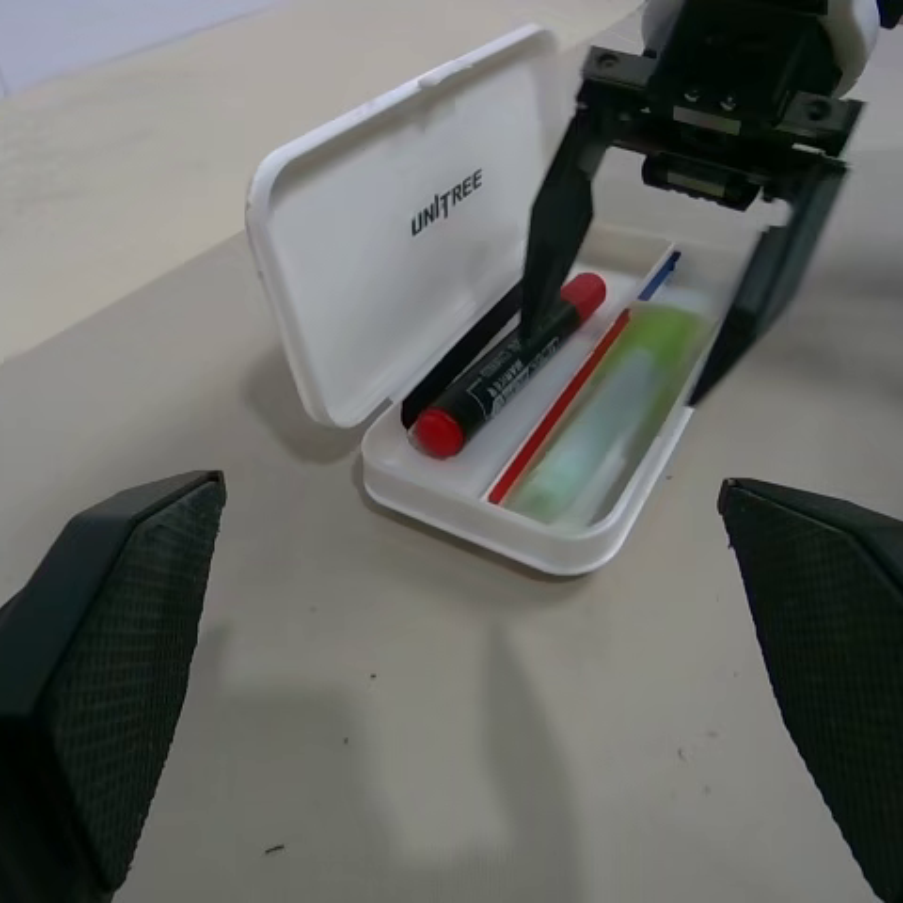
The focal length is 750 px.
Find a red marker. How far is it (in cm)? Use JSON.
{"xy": [476, 396], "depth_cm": 24.6}
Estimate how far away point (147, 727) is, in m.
0.076
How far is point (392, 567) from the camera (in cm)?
21.5
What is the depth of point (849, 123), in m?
0.193
